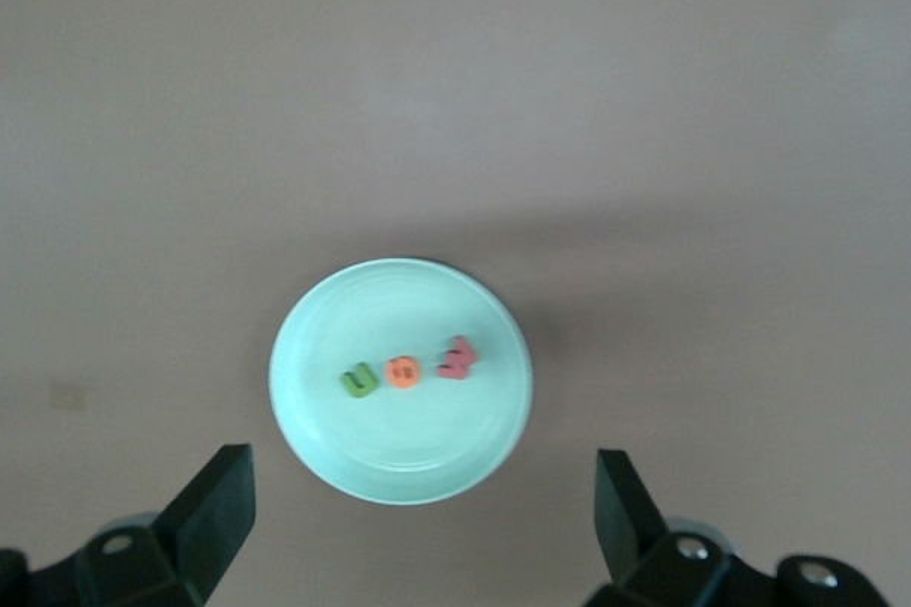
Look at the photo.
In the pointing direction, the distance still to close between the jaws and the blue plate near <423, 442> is 29.2 cm.
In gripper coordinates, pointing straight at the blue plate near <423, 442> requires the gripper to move down.
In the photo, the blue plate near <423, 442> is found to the left of the gripper.
